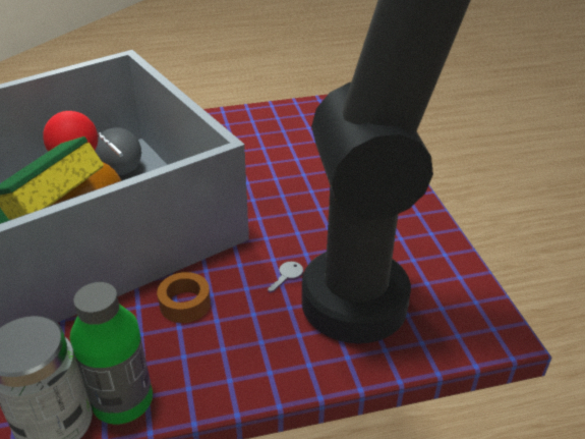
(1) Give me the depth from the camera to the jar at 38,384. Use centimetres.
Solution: around 44.6 centimeters
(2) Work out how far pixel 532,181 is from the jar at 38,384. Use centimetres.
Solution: around 220.7 centimeters
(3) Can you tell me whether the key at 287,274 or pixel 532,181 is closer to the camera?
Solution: the key at 287,274
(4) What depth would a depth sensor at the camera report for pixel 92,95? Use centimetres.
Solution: around 77.6 centimeters
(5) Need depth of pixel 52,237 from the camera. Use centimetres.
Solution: around 54.9 centimeters
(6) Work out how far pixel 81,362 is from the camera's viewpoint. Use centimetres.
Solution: around 47.5 centimeters
